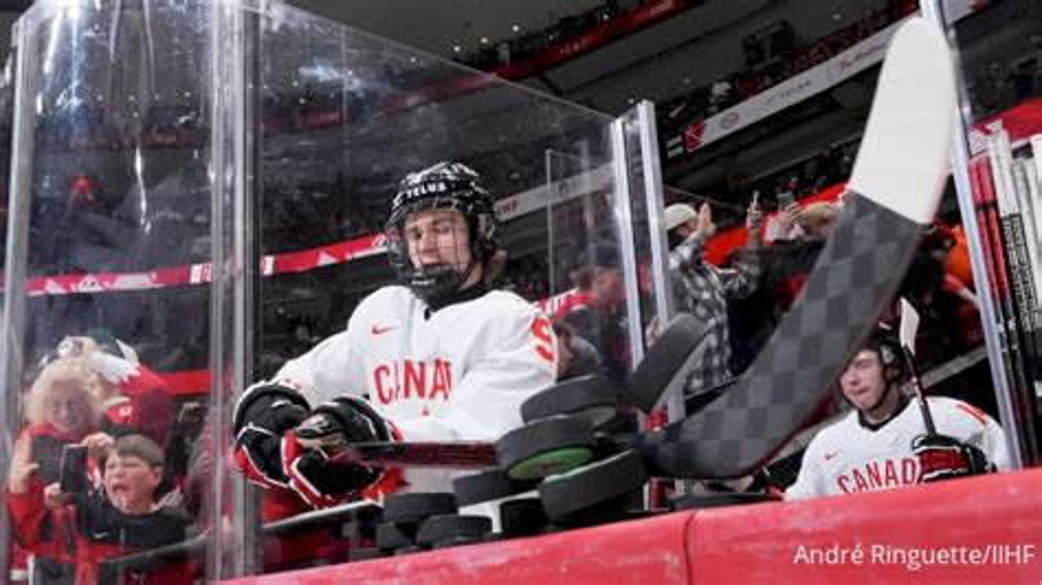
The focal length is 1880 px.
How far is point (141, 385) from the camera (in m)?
4.24
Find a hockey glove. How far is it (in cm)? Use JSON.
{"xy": [326, 445], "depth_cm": 310.2}
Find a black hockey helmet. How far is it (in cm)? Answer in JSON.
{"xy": [440, 196], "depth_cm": 398.9}
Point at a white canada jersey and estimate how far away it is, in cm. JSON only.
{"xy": [434, 363], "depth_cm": 389.9}
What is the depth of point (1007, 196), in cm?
424.9
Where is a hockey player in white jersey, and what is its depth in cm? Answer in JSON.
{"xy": [405, 352], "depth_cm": 397.3}
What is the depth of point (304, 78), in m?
4.62
